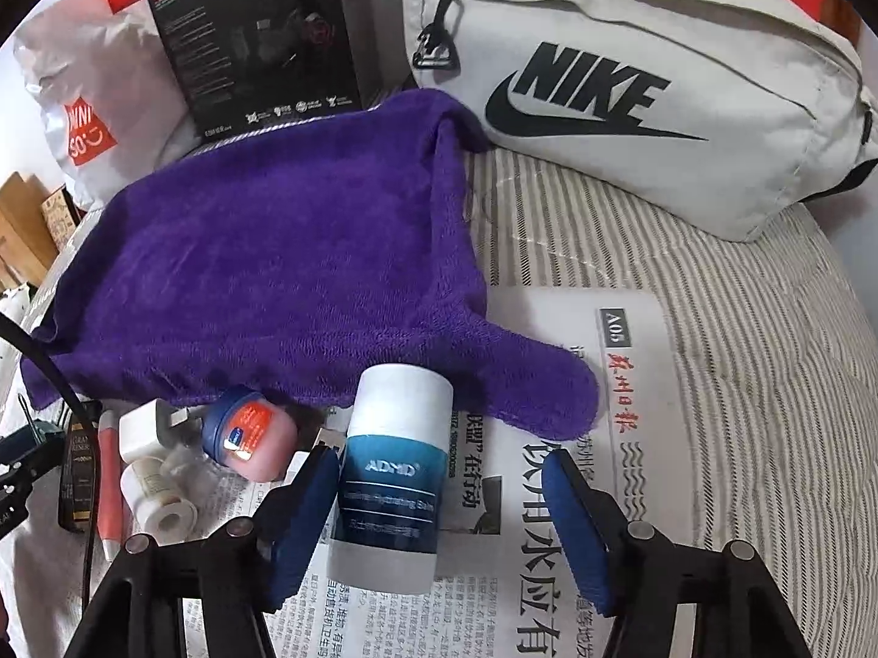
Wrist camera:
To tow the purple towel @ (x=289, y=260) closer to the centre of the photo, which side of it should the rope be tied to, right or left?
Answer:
right
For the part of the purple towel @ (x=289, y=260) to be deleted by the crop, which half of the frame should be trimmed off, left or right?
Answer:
left
